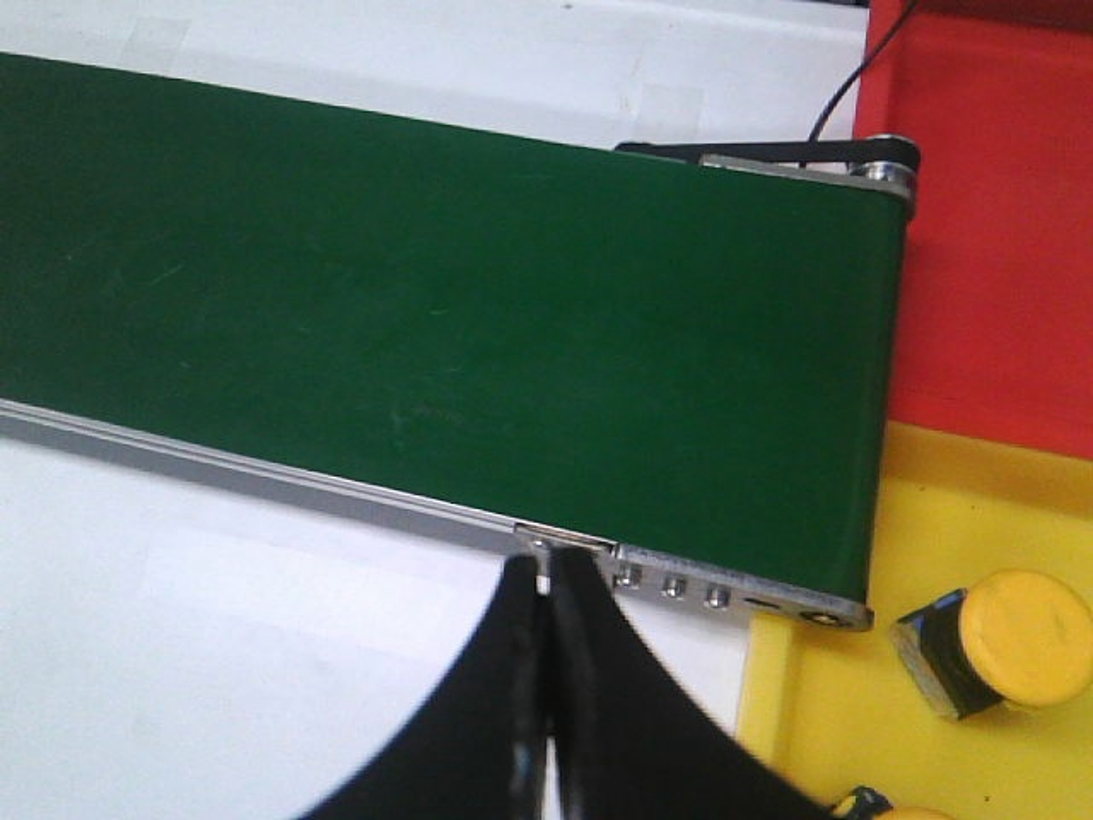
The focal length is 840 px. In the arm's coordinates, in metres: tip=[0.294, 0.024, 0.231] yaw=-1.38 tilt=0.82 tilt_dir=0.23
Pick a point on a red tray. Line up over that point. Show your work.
Red tray: pixel (984, 81)
Where the gripper would land: (585, 719)
Error right in the picture ≈ 0.203 m
Error up in the picture ≈ 0.288 m
Picture right, in the arm's axes = (cos(yaw), sin(yaw)) = (cos(-1.38), sin(-1.38)) = (0.190, -0.982)
Picture up, in the arm's axes = (-sin(yaw), cos(yaw)) = (0.982, 0.190)
Move = error right × picture right + error up × picture up = 0.203 × (0.190, -0.982) + 0.288 × (0.982, 0.190) = (0.321, -0.145) m
Goal = tip + move = (0.294, 0.024) + (0.321, -0.145) = (0.615, -0.121) m
Distance to move = √(0.321² + (-0.145)²) = 0.352 m
Already lined up (within 0.02 m)? 0.352 ≥ 0.02, so no
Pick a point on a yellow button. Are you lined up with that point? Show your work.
Yellow button: pixel (1027, 624)
Where the gripper would land: (585, 719)
Error right in the picture ≈ 0.128 m
Error up in the picture ≈ 0.022 m
Picture right, in the arm's axes = (cos(yaw), sin(yaw)) = (cos(-1.38), sin(-1.38)) = (0.190, -0.982)
Picture up, in the arm's axes = (-sin(yaw), cos(yaw)) = (0.982, 0.190)
Move = error right × picture right + error up × picture up = 0.128 × (0.190, -0.982) + 0.022 × (0.982, 0.190) = (0.046, -0.122) m
Goal = tip + move = (0.294, 0.024) + (0.046, -0.122) = (0.340, -0.098) m
Distance to move = √(0.046² + (-0.122)²) = 0.130 m
Lined up (within 0.02 m)? 0.130 ≥ 0.02, so no
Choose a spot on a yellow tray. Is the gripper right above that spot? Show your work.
Yellow tray: pixel (837, 716)
Where the gripper would land: (585, 719)
Error right in the picture ≈ 0.090 m
Error up in the picture ≈ 0.005 m
Picture right, in the arm's axes = (cos(yaw), sin(yaw)) = (cos(-1.38), sin(-1.38)) = (0.190, -0.982)
Picture up, in the arm's axes = (-sin(yaw), cos(yaw)) = (0.982, 0.190)
Move = error right × picture right + error up × picture up = 0.090 × (0.190, -0.982) + 0.005 × (0.982, 0.190) = (0.022, -0.087) m
Goal = tip + move = (0.294, 0.024) + (0.022, -0.087) = (0.316, -0.063) m
Distance to move = √(0.022² + (-0.087)²) = 0.090 m
Lined up (within 0.02 m)? 0.090 ≥ 0.02, so no
